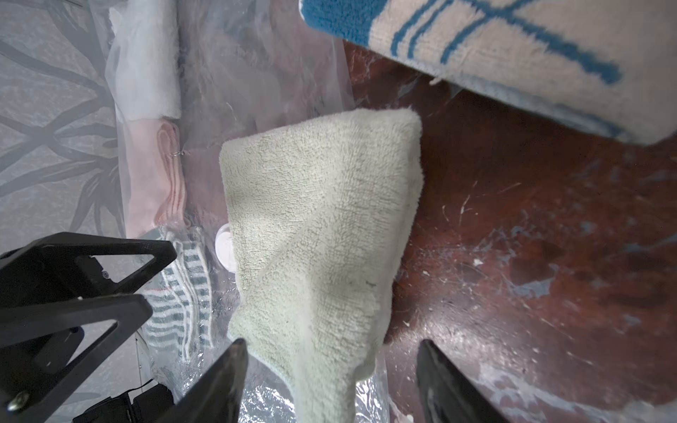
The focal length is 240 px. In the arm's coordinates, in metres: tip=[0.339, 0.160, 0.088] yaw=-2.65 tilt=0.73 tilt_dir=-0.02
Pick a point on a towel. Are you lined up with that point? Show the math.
Towel: pixel (322, 204)
Spot straight below the gripper: (372, 314)
Gap right in the picture ≈ -0.041 m
Gap up in the picture ≈ 0.048 m
Picture right, in the arm's axes = (cos(yaw), sin(yaw)) = (cos(-2.65), sin(-2.65)) = (-0.882, -0.472)
Picture up, in the arm's axes = (-sin(yaw), cos(yaw)) = (0.472, -0.882)
Move = gap right · picture right + gap up · picture up = -0.041 · (-0.882, -0.472) + 0.048 · (0.472, -0.882) = (0.059, -0.023) m
New position = tip + move = (0.339, 0.160) + (0.059, -0.023) = (0.398, 0.137) m
Distance to move = √(0.059² + (-0.023)²) = 0.063 m
Lined up (within 0.02 m)? 0.063 ≥ 0.02, so no
